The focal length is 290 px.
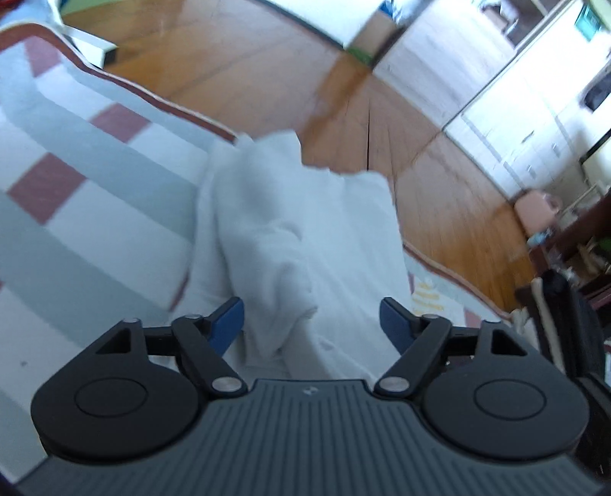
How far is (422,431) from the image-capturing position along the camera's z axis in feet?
0.147

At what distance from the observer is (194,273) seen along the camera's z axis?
22.2cm

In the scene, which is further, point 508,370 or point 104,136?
point 104,136

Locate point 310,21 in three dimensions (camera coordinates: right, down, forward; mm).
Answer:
(-7, -1049, 1035)

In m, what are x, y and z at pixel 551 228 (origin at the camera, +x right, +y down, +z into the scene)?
(1.290, -0.085, 1.123)

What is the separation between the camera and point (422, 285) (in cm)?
39.4

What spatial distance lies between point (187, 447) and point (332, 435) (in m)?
0.029

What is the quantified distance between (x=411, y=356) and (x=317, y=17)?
1441mm

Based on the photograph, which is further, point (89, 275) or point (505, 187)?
point (505, 187)

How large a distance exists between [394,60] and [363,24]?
0.223m

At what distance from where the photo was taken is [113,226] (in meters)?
0.203

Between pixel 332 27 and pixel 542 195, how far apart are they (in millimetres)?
1433

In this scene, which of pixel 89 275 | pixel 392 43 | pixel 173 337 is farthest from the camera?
pixel 392 43

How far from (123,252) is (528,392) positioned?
26.1 cm

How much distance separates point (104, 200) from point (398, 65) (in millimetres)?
1286

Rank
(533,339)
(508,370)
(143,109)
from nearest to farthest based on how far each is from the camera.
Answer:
(508,370)
(143,109)
(533,339)

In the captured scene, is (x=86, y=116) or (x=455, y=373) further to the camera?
(x=86, y=116)

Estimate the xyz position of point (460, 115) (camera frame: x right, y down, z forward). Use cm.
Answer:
(71.4, -61.6, 112.7)

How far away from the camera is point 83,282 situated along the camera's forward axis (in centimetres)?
16.7

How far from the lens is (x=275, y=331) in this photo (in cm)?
18.0

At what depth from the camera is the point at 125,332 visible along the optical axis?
0.262 ft

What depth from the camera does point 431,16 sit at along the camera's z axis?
0.843 metres

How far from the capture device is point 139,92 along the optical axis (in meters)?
0.293
